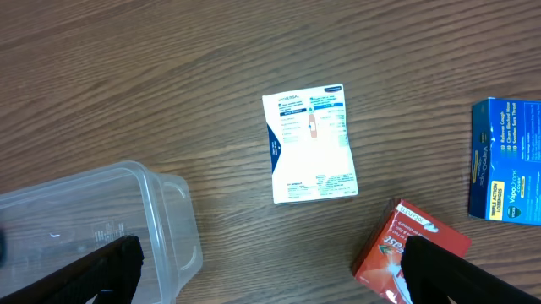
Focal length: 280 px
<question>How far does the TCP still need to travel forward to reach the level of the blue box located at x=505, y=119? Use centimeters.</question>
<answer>Estimated 16.8 cm.</answer>
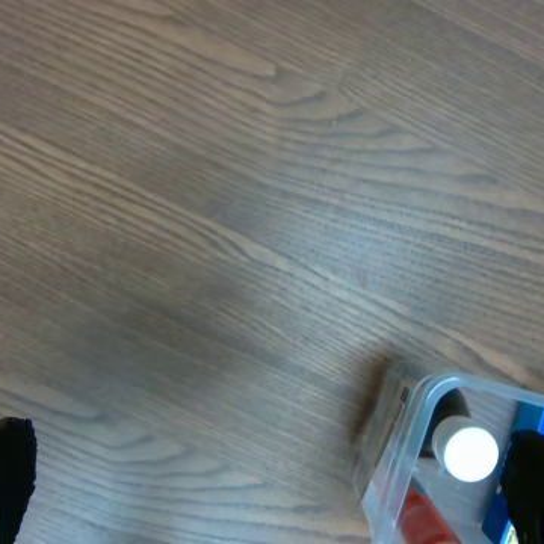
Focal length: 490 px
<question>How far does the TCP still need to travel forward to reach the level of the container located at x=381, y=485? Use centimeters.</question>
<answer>Estimated 13.4 cm.</answer>
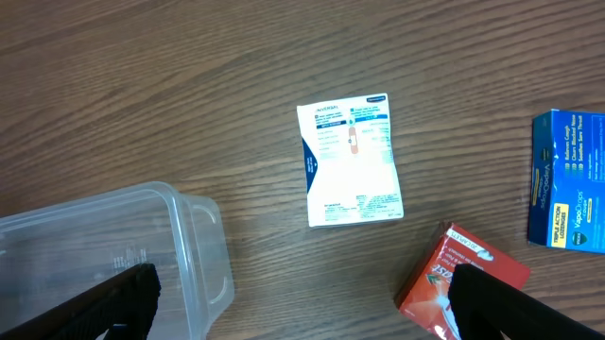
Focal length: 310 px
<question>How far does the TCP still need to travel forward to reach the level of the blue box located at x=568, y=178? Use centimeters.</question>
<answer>Estimated 14.8 cm.</answer>
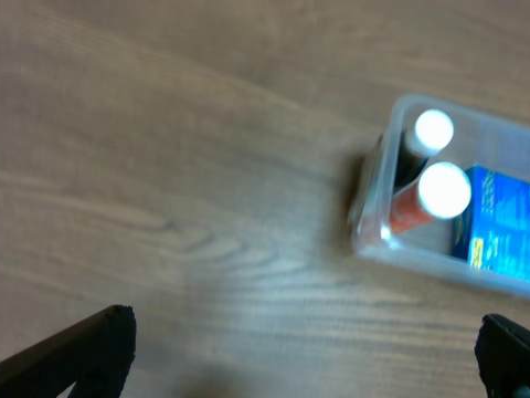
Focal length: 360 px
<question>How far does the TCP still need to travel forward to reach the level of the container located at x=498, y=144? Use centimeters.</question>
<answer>Estimated 24.1 cm.</answer>
